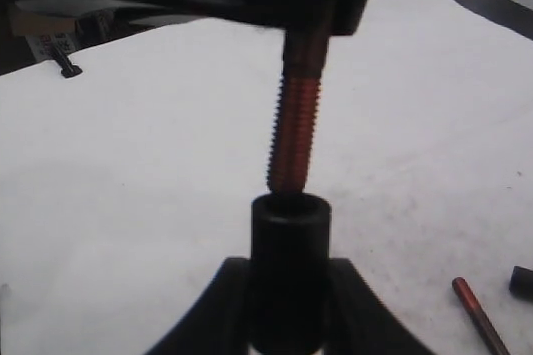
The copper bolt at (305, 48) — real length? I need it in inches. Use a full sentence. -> Along its longest axis, the copper bolt at (305, 48) measures 1.4 inches.
